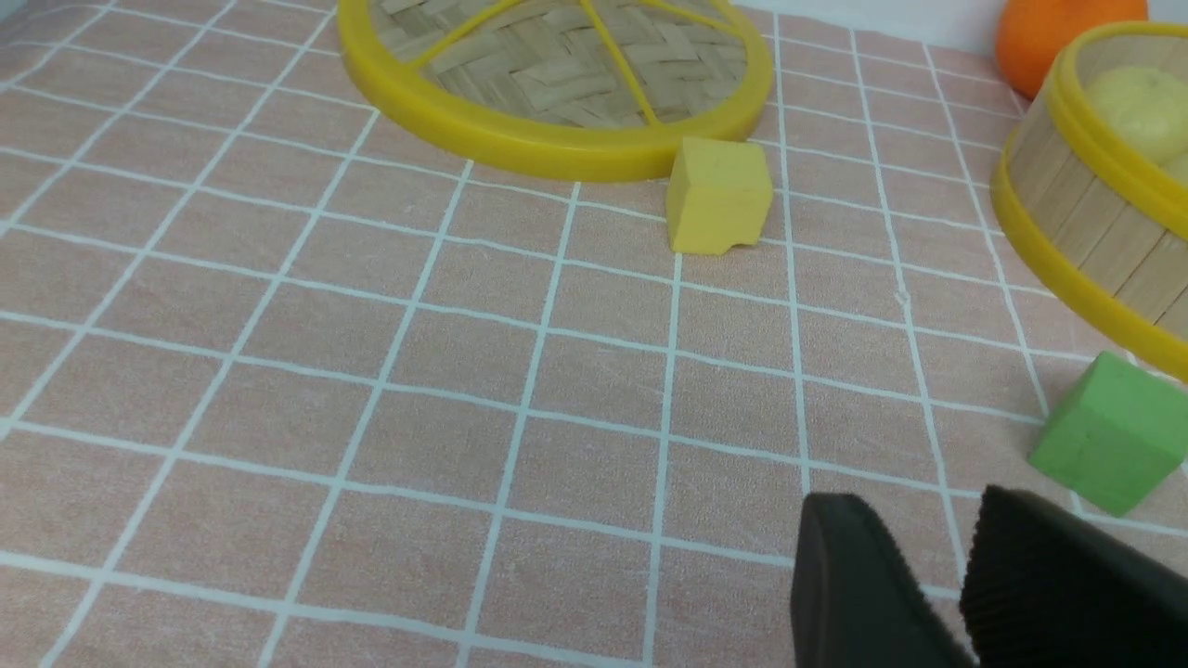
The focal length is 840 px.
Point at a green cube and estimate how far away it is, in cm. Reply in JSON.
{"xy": [1109, 433], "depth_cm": 27.6}
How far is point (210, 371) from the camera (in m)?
0.265
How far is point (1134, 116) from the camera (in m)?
0.376
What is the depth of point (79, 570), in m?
0.214
